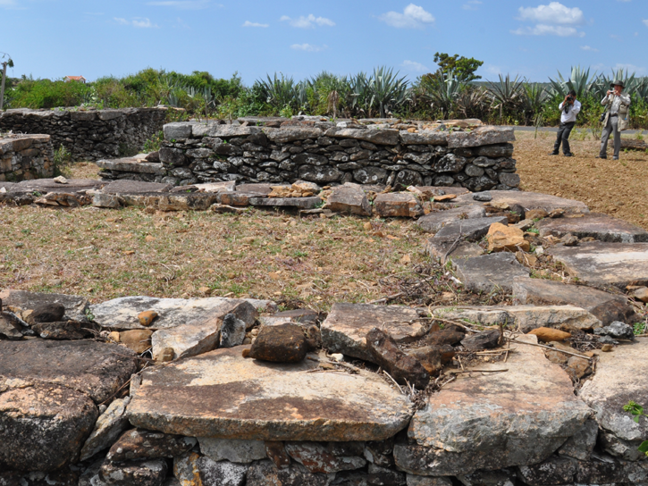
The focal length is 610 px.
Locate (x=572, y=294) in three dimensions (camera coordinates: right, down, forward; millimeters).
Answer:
(1310, 270, 3300)

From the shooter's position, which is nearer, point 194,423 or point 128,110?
point 194,423

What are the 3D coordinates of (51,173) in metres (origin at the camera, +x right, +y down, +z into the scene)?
(-4.83, -1.23, 10.47)

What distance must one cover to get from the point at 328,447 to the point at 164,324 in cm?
118

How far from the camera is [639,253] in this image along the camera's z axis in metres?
3.96

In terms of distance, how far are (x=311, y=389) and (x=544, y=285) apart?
169 centimetres

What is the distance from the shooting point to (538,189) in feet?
26.2

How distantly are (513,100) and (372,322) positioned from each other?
1442cm

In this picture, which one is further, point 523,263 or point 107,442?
point 523,263

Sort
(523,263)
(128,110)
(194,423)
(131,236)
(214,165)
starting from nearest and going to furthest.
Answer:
1. (194,423)
2. (523,263)
3. (131,236)
4. (214,165)
5. (128,110)

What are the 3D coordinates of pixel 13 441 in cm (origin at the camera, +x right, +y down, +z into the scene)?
(-111, 71, 212)

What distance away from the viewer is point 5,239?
197 inches

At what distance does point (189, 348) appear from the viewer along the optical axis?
2.63 meters

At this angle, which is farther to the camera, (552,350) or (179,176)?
(179,176)

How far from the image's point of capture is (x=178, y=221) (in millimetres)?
5787

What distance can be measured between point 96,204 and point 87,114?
757 centimetres

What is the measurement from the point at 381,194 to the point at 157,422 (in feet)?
15.2

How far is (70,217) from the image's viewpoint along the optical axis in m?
5.92

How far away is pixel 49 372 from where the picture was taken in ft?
7.79

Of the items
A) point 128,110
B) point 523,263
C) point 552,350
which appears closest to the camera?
point 552,350

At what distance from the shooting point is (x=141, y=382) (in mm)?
2388

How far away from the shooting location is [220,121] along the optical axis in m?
8.09

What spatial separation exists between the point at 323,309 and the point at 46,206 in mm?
4328
